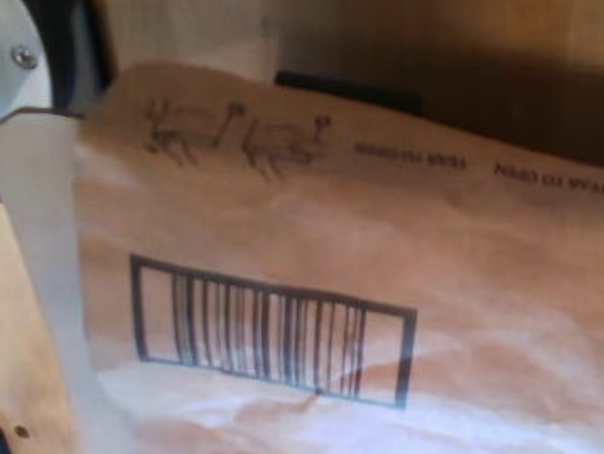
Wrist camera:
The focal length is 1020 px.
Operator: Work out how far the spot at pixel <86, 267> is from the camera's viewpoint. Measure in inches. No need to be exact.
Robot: 11
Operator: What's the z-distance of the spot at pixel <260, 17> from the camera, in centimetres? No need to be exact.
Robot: 33
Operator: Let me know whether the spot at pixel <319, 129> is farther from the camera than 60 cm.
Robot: No
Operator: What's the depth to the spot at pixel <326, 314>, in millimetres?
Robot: 254
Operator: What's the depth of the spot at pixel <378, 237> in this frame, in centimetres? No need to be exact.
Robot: 24
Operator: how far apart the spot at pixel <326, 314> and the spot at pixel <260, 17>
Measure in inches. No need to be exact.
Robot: 5
